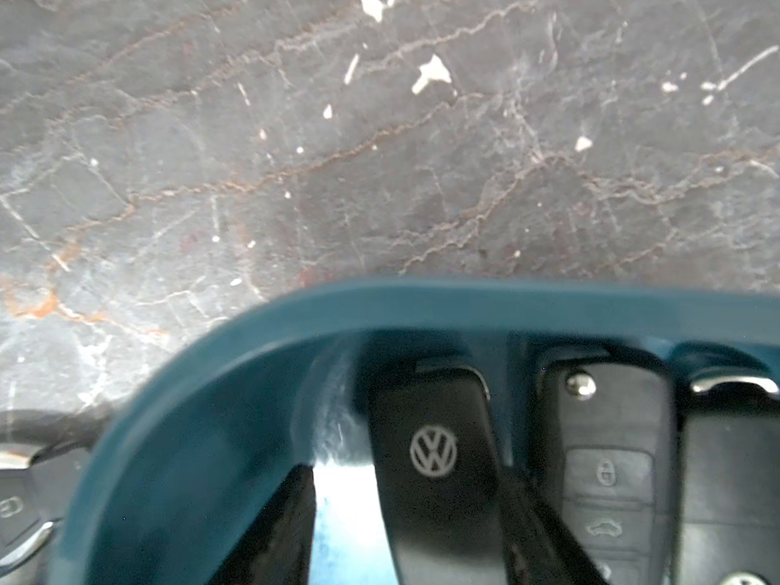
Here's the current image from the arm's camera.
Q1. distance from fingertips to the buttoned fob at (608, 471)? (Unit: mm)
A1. Roughly 48 mm

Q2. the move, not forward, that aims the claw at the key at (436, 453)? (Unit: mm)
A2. Right: 5 mm; up: 3 mm

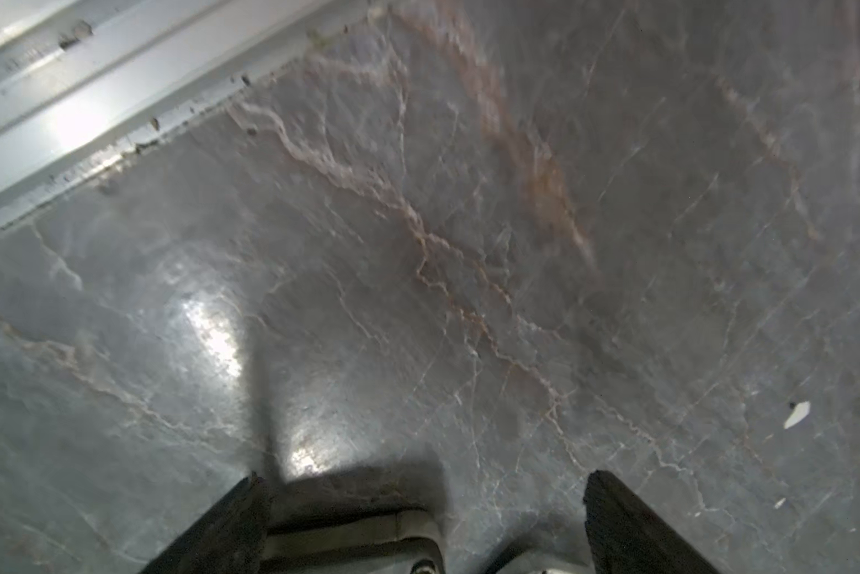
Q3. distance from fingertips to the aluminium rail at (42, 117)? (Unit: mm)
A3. Roughly 115 mm

